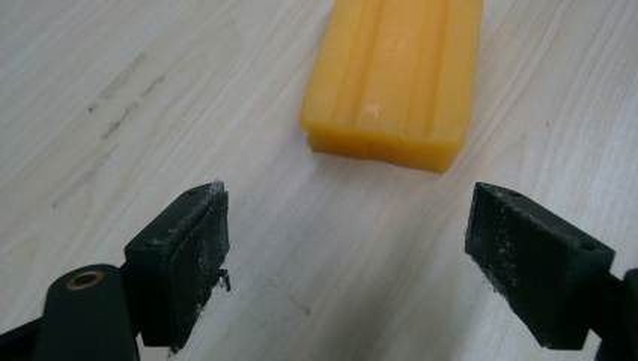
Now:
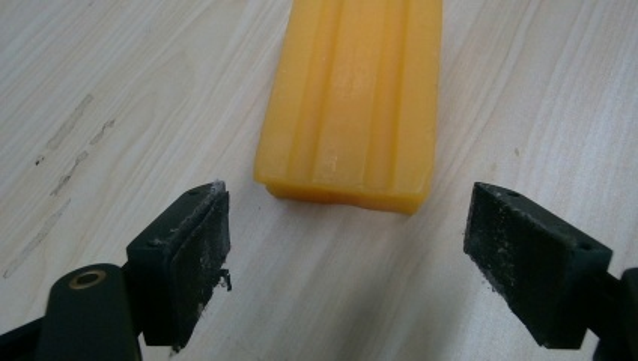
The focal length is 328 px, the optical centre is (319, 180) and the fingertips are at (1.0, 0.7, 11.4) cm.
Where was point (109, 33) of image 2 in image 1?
[164, 1]
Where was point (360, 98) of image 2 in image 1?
[404, 58]
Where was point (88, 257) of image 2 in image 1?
[131, 195]
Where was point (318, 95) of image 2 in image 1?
[363, 54]
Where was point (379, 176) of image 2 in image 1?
[419, 125]
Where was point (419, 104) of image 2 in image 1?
[459, 64]
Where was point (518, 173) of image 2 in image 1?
[548, 143]
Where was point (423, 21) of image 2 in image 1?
out of view
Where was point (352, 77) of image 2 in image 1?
[397, 40]
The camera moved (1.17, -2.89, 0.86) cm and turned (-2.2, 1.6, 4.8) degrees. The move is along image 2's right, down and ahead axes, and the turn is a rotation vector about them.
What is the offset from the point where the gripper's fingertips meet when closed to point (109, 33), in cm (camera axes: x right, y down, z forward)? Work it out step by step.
Same point in image 1: (164, 1)
Lens distortion: small
With the camera's turn undone = (164, 1) rotated by (2.2, -1.6, -4.8) degrees = (134, -4)
Disparity in y = -4 - 33 = -37 px
Pixels from centre = -4 - 180 = -184 px
Depth = (focal length * move down - pixels from centre * move ahead) / disparity = (328 * (-2.89) - (-184) * 0.86) / (-37) = (-947.92 - (-158.24)) / (-37) = -789.68 / (-37) = 21.3 cm
Right of the camera ~ -13.8 cm
Down from the camera ~ -9.7 cm
Offset = (right, down, depth) - fingertips = (-13.8, -9.7, 21.3) - (1.0, 0.7, 11.4) = (-14.8, -10.4, 9.9) cm
Between the fingers? no
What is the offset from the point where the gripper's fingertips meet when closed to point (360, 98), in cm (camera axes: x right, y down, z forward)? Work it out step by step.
Same point in image 1: (404, 58)
Lens distortion: small
With the camera's turn undone = (404, 58) rotated by (2.2, -1.6, -4.8) degrees = (384, 38)
Disparity in y = 38 - 98 = -60 px
Pixels from centre = 38 - 180 = -142 px
Depth = (focal length * move down - pixels from centre * move ahead) / disparity = (328 * (-2.89) - (-142) * 0.86) / (-60) = (-947.92 - (-122.12)) / (-60) = -825.8 / (-60) = 13.8 cm
Right of the camera = (x - centre x) * depth / focal length = (360 - 319) * 13.8 / 328 = 1.7 cm
Down from the camera = (y - centre y) * depth / focal length = (98 - 180) * 13.8 / 328 = -3.5 cm
Offset = (right, down, depth) - fingertips = (1.7, -3.5, 13.8) - (1.0, 0.7, 11.4) = (0.7, -4.2, 2.4) cm
Between the fingers? no
